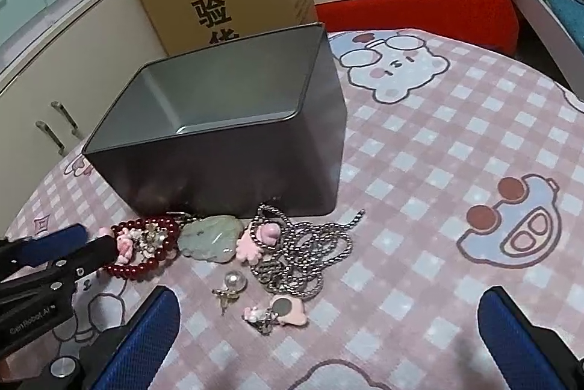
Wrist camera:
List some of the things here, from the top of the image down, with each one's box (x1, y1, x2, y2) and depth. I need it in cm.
dark metal box: [84, 24, 347, 217]; 16.0 cm
silver chain necklace: [249, 204, 365, 301]; 18.2 cm
red bead bracelet: [103, 216, 181, 280]; 20.7 cm
pink charm: [256, 222, 281, 247]; 19.0 cm
pink charm: [235, 228, 262, 265]; 19.0 cm
pink charm: [270, 295, 308, 327]; 16.7 cm

